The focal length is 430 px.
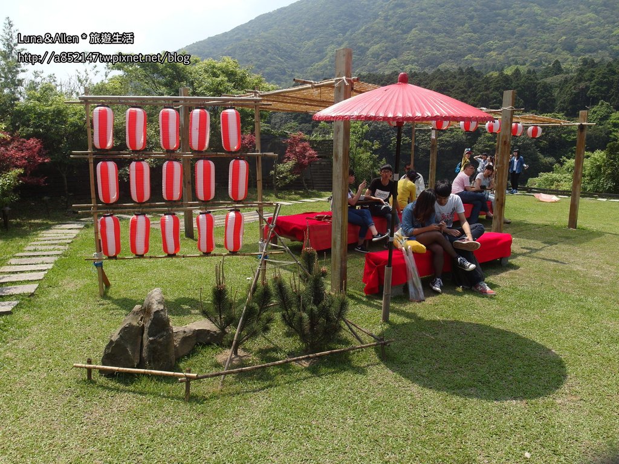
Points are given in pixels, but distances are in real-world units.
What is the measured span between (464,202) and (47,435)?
891 centimetres

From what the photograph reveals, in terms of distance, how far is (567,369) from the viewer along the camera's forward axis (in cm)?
376

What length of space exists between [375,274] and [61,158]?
32.8 feet

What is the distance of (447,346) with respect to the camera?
416 centimetres

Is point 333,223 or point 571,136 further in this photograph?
point 571,136

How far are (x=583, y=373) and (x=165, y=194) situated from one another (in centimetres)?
464

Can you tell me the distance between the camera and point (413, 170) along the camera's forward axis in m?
8.77

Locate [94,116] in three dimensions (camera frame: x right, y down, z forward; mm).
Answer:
(-2491, -1342, 5039)

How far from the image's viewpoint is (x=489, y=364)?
3.84 meters

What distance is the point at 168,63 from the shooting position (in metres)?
19.9

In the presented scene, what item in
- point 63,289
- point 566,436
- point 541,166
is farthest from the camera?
point 541,166

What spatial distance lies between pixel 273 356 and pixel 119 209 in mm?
2688

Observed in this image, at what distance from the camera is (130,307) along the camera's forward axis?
199 inches

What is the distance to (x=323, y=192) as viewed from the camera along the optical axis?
18.3 metres

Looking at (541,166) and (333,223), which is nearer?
(333,223)

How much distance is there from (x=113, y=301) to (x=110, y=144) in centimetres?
188

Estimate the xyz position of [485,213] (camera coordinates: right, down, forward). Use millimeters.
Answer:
(4528, -475, 11211)

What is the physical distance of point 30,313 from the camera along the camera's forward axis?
484cm

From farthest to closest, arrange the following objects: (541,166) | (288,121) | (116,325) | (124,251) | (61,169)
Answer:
1. (288,121)
2. (541,166)
3. (61,169)
4. (124,251)
5. (116,325)

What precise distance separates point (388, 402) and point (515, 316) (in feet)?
7.77

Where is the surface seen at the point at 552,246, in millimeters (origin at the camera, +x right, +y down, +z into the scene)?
(4610, 281, 8258)

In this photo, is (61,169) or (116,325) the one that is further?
(61,169)

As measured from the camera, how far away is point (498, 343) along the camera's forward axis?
13.8 ft
